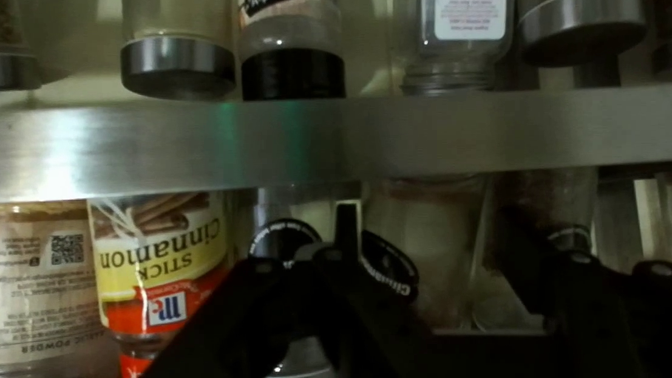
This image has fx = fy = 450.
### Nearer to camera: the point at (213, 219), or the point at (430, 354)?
Between the point at (213, 219) and the point at (430, 354), the one that comes first in depth is the point at (430, 354).

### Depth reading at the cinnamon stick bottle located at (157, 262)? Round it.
Looking through the camera, the cinnamon stick bottle located at (157, 262) is about 0.14 m away.

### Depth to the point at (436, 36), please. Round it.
In this image, the depth of the point at (436, 36) is roughly 0.18 m.

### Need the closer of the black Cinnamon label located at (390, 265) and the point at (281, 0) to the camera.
For the black Cinnamon label located at (390, 265) versus the point at (281, 0), closer to the camera is the black Cinnamon label located at (390, 265).

